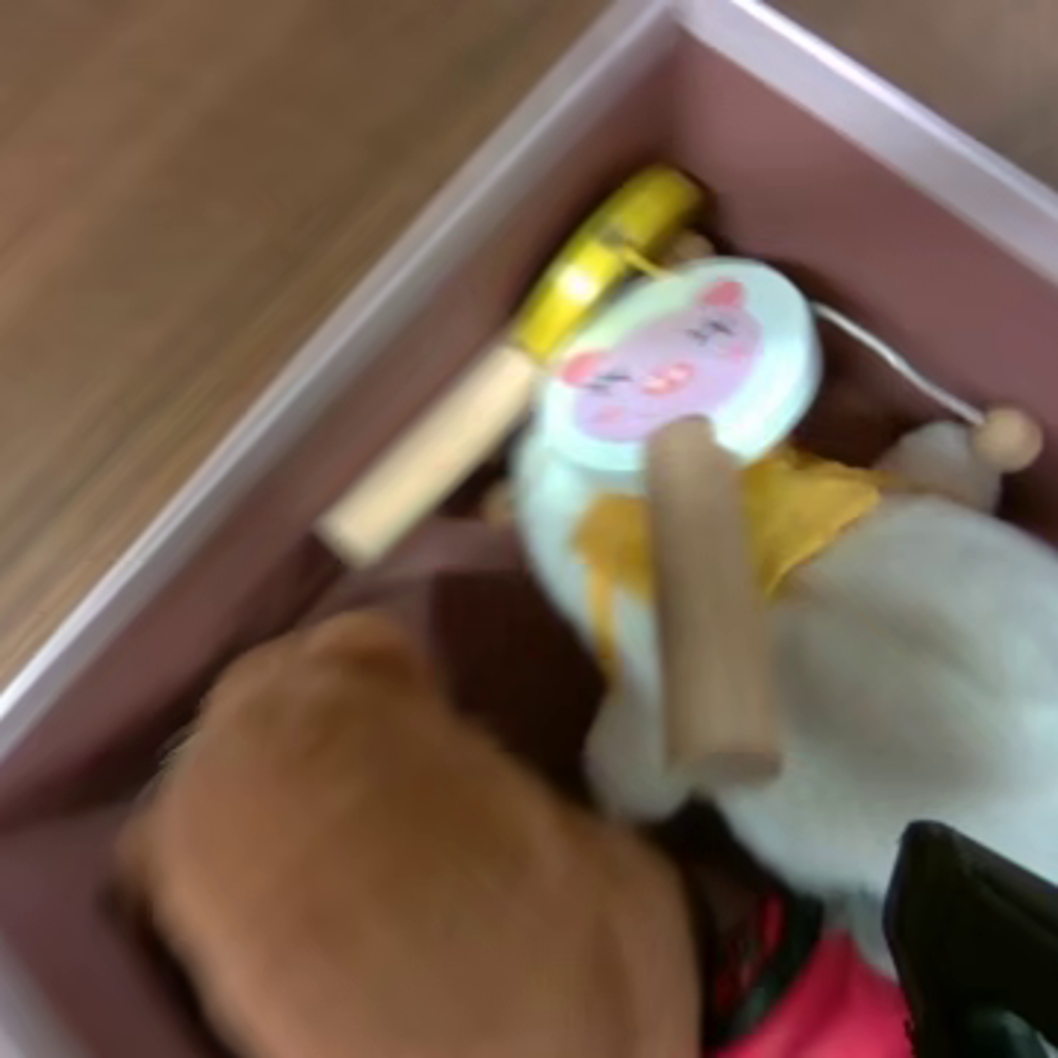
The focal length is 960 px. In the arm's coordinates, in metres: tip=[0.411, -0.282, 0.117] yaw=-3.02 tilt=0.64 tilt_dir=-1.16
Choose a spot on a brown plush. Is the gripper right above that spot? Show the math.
Brown plush: pixel (407, 909)
Spot straight below the gripper: (502, 800)
Error right in the image ~ -0.013 m
Error up in the image ~ -0.016 m
Image right, in the arm's axes = (cos(yaw), sin(yaw)) = (cos(-3.02), sin(-3.02)) = (-0.993, -0.121)
Image up, in the arm's axes = (-sin(yaw), cos(yaw)) = (0.121, -0.993)
Move = error right * image right + error up * image up = -0.013 * (-0.993, -0.121) + (-0.016) * (0.121, -0.993) = (0.011, 0.017) m
Goal = tip + move = (0.411, -0.282) + (0.011, 0.017) = (0.422, -0.265) m
Length of the move = sqrt(0.011**2 + 0.017**2) = 0.02025 m
Lined up (within 0.02 m)? 0.02025 >= 0.02, so no
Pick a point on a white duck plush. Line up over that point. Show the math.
White duck plush: pixel (968, 656)
Spot straight below the gripper: (502, 800)
Error right in the image ~ 0.068 m
Error up in the image ~ 0.022 m
Image right, in the arm's axes = (cos(yaw), sin(yaw)) = (cos(-3.02), sin(-3.02)) = (-0.993, -0.121)
Image up, in the arm's axes = (-sin(yaw), cos(yaw)) = (0.121, -0.993)
Move = error right * image right + error up * image up = 0.068 * (-0.993, -0.121) + 0.022 * (0.121, -0.993) = (-0.065, -0.030) m
Goal = tip + move = (0.411, -0.282) + (-0.065, -0.030) = (0.346, -0.312) m
Length of the move = sqrt((-0.065)**2 + (-0.030)**2) = 0.072 m
Lined up before the move (within 0.02 m)? 0.072 >= 0.02, so no
